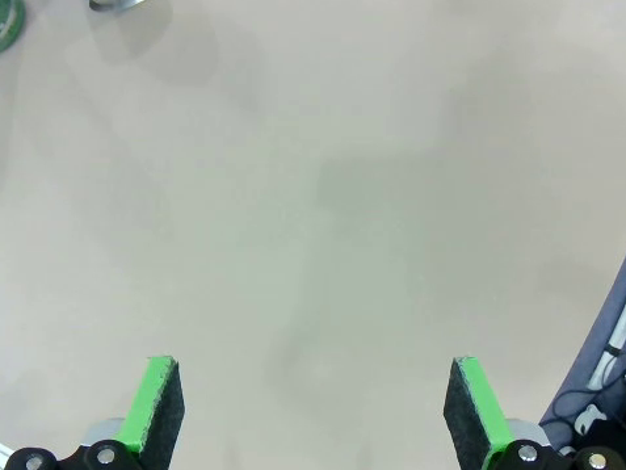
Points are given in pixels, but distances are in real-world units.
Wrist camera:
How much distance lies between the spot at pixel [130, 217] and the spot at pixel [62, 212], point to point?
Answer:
About 5.3 cm.
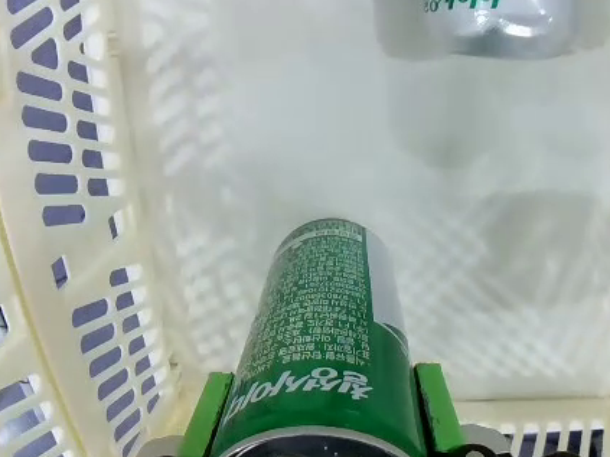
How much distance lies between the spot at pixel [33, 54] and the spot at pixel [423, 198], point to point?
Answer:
About 15.5 cm.
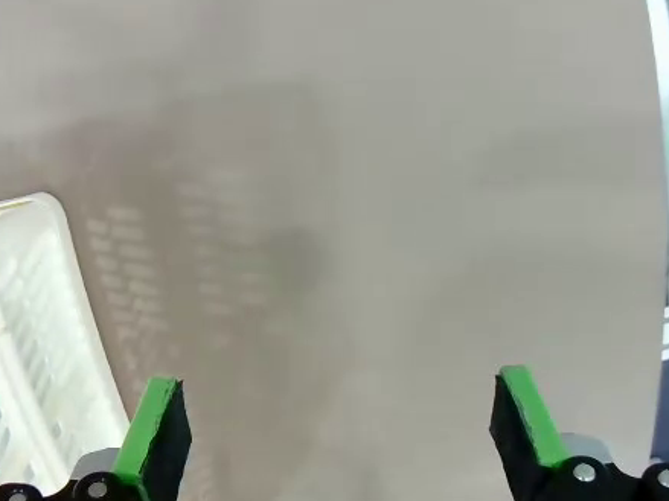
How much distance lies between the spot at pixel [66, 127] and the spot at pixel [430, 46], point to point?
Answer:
About 20.0 cm.
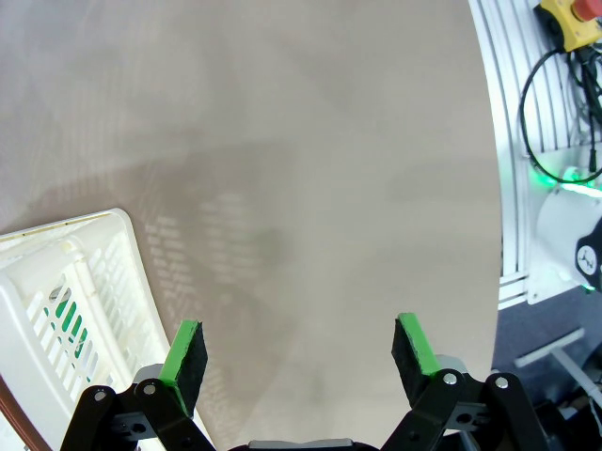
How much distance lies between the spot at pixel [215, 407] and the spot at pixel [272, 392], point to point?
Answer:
About 7.6 cm.
